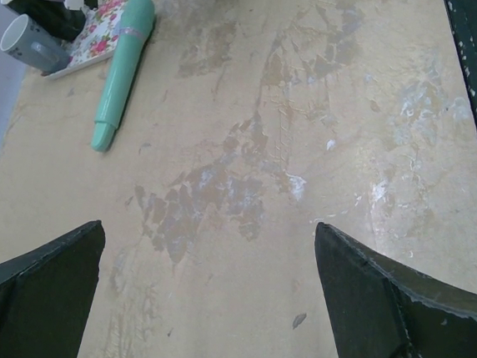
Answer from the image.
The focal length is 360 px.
Suppose the image were accidentally flipped top-to-bottom. On which side of centre would the mug located at (27, 44) then be, right or left?

left

Is the mug located at (27, 44) closer to the left or right edge of the photo?

left

